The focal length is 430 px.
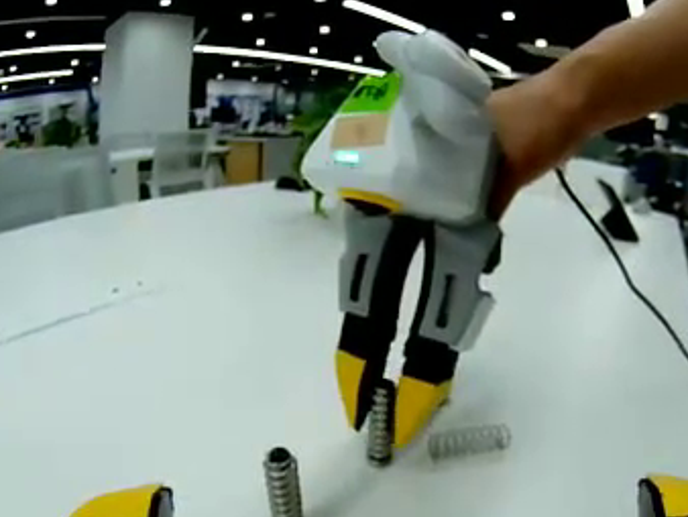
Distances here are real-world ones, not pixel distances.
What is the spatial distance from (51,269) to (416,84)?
0.635 meters

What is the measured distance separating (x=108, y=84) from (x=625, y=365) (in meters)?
6.004

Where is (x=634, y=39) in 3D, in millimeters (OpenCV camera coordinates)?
(154, -126, 177)

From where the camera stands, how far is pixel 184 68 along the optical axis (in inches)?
203.34

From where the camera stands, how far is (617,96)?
18.8 centimetres

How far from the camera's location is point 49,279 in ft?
1.708

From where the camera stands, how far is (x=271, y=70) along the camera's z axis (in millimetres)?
6169

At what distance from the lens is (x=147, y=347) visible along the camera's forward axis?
37.1cm

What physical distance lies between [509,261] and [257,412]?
49.7 cm

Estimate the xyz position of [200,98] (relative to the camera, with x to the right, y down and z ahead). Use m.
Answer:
(-2.156, -2.356, 5.834)

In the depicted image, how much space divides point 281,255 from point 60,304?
0.327 meters

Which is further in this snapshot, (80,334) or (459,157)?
(80,334)

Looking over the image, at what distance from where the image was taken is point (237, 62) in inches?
235.11

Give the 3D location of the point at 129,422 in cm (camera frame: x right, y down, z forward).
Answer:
(-15.9, 11.4, 26.9)

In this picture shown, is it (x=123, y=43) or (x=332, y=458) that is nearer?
(x=332, y=458)

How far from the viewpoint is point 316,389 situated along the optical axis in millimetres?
323

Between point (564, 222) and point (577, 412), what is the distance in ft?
2.700

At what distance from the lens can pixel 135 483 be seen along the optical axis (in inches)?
8.47

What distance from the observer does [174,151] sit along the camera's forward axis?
9.523 ft

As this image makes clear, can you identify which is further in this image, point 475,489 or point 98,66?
point 98,66

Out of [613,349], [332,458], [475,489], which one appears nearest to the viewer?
[475,489]

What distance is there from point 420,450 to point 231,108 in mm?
6513

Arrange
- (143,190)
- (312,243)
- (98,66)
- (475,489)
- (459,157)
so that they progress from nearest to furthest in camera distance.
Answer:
(459,157), (475,489), (312,243), (143,190), (98,66)
